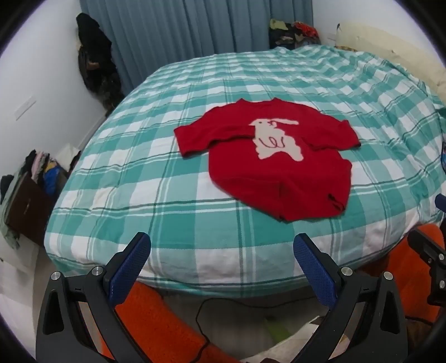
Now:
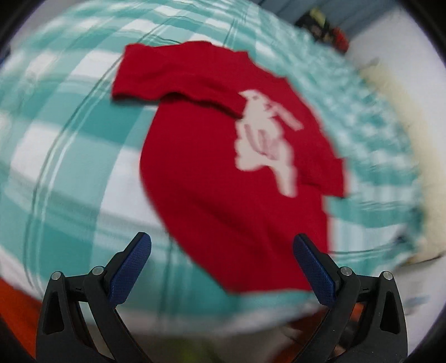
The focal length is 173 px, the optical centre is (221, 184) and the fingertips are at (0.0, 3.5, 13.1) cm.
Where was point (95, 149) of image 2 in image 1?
[185, 178]
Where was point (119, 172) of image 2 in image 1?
[201, 182]
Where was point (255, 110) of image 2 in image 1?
[262, 129]
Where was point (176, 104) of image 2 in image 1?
[217, 145]
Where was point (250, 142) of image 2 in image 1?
[265, 145]
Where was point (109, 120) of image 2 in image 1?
[186, 165]
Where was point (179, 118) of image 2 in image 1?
[221, 151]
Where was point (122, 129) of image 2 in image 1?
[195, 166]
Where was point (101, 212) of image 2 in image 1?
[197, 201]
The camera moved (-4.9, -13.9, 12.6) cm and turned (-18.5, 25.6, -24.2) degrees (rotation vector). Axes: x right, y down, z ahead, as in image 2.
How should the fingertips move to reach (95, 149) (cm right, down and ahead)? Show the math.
Same point in image 1: (185, 178)
Lens distortion: too large to triangulate
Depth ≈ 14.4 cm
Right of the camera ≈ -13.3 cm
Down from the camera ≈ -3.8 cm
Offset = (right, down, depth) - fingertips = (-13.3, -3.8, 14.4) - (0.0, 3.5, 13.1) = (-13.3, -7.3, 1.3) cm
Between the fingers? no
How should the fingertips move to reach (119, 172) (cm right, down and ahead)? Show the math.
Same point in image 1: (201, 182)
Lens distortion: large, but it mostly cancels out here
Corrected for the turn = (201, 182) rotated by (18.5, -25.6, 24.2) degrees = (126, 89)
Disparity in y = 89 - 172 = -83 px
Pixels from centre = 89 - 184 = -95 px
Depth = (focal length · move down - pixels from centre · move ahead) / disparity = (173 · (-13.9) - (-95) · 12.6) / (-83) = (-2404.7 - (-1197)) / (-83) = -1207.7 / (-83) = 14.6 cm
Right of the camera ≈ -9.8 cm
Down from the camera ≈ -1.2 cm
Offset = (right, down, depth) - fingertips = (-9.8, -1.2, 14.6) - (0.0, 3.5, 13.1) = (-9.8, -4.7, 1.5) cm
Between the fingers? no
